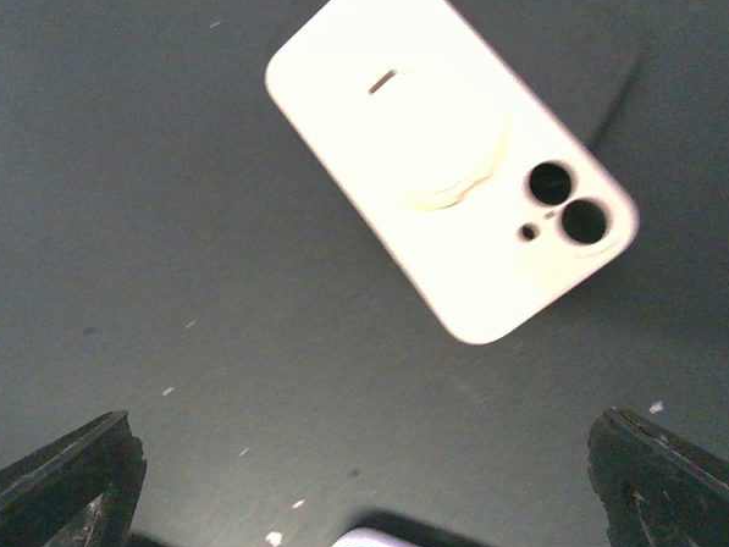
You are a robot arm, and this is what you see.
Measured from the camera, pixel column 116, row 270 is 235 millimeters away.
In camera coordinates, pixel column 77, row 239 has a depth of 244 millimeters.
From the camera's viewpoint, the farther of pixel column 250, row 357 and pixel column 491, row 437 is pixel column 250, row 357.
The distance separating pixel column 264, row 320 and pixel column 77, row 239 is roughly 117 millimeters.
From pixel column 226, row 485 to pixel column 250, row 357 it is 56 millimeters.
